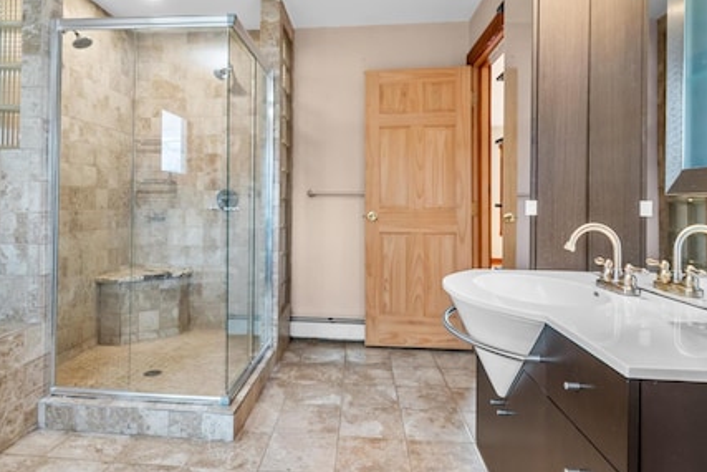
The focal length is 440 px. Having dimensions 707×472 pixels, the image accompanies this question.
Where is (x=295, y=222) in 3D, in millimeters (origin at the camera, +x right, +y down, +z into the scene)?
(-466, -117, 3438)

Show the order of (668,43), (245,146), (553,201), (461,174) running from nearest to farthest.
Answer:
1. (668,43)
2. (553,201)
3. (245,146)
4. (461,174)

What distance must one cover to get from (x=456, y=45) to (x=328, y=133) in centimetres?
116

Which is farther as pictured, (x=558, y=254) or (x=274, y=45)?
(x=274, y=45)

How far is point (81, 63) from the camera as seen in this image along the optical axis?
2197 millimetres

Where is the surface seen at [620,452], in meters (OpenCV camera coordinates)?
(0.46, 0.38, 0.88)

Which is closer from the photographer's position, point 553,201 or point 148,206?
point 553,201

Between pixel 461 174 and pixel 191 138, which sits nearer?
pixel 191 138

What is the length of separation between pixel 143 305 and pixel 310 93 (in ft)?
6.37

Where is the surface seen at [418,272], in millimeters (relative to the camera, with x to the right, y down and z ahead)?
(441, 241, 3264)

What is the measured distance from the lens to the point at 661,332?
3.44 ft

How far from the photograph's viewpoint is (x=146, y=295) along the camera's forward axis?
9.26ft

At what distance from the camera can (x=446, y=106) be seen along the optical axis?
3152mm

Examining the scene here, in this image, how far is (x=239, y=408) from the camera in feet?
6.86

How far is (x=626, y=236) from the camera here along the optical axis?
1533mm

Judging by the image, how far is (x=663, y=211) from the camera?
1359mm

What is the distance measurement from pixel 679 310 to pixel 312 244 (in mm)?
2488

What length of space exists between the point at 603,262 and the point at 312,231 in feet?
7.30

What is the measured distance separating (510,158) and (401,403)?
4.53 feet

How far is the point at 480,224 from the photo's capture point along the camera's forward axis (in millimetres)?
3288

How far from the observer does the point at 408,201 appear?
3226 millimetres

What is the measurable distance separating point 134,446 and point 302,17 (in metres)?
2.83

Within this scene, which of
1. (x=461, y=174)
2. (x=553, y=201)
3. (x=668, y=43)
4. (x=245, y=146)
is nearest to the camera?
(x=668, y=43)
